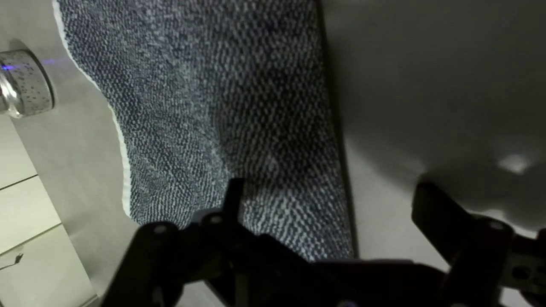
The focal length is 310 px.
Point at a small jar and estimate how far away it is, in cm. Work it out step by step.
Location: (30, 83)
Opposite edges: (27, 49), (27, 116)
Size in pixels = 116 − 49 = 67 px
Real size ≈ 8.3 cm
Distance = focal length × real size / size in pixels = 310 × 8.3 / 67 = 38.4 cm
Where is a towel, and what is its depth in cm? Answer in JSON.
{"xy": [273, 107], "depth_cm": 16.2}
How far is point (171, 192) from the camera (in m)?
0.262
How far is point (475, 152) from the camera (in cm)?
14.2
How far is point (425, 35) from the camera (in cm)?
13.5
